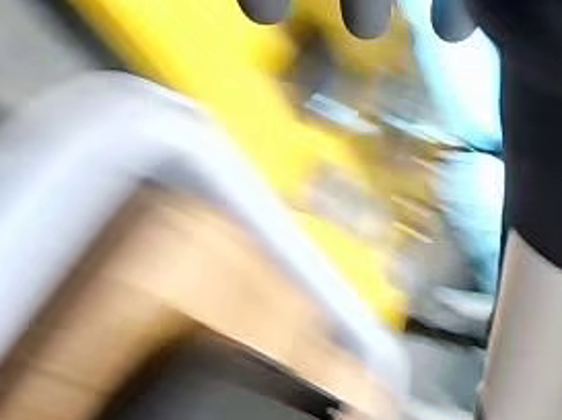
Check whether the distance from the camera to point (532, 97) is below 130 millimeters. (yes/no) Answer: Yes
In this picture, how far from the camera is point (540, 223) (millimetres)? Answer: About 75 millimeters
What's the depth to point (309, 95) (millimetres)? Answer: About 751 millimeters
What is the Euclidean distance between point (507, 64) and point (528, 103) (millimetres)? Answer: About 5 millimeters
